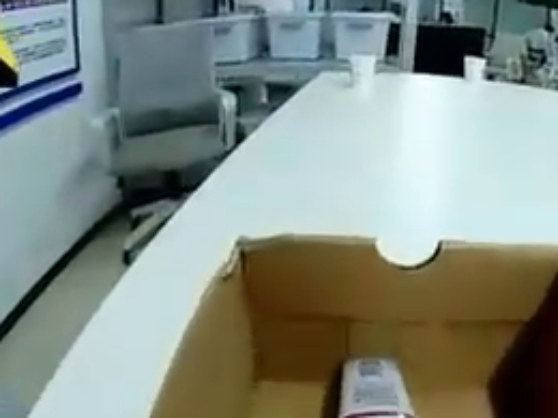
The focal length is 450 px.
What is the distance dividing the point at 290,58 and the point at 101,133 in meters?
0.97

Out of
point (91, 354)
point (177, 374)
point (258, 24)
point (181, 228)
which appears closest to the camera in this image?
point (177, 374)

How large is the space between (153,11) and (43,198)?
1.31m

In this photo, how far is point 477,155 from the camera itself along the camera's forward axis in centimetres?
59.3

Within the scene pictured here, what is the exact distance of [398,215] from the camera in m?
0.42

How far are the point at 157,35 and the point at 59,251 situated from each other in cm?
107.7

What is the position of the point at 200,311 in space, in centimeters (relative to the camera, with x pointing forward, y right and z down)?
(16.2, -3.0, 3.7)

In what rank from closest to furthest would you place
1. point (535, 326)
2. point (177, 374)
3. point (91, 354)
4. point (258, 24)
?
point (177, 374), point (535, 326), point (91, 354), point (258, 24)

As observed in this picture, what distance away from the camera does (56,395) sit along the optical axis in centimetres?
23.7

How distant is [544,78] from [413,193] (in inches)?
205.60

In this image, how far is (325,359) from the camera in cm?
22.5

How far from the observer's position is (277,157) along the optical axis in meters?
0.60

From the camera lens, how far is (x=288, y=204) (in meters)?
0.46

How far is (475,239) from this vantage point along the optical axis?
14.71 inches

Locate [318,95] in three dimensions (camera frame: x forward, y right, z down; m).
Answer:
(1.015, 0.082, -0.260)

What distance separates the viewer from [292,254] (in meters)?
0.20

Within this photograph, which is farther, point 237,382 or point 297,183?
point 297,183

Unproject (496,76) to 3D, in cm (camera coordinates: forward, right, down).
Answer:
(473.9, 244.6, -165.0)

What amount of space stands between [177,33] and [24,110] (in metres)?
0.79

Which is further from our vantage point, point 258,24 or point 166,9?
point 166,9

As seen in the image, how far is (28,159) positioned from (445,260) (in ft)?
6.18

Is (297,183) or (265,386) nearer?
(265,386)

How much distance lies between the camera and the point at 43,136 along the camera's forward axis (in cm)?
175.9
